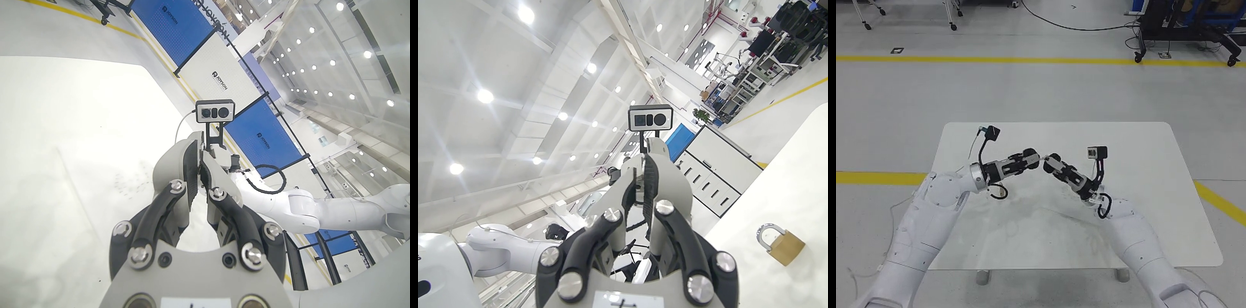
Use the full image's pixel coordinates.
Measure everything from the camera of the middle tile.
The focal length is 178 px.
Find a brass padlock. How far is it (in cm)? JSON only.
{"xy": [781, 246], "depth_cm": 24.6}
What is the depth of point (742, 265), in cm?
32.8
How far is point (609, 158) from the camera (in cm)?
685.4
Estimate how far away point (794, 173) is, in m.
0.368
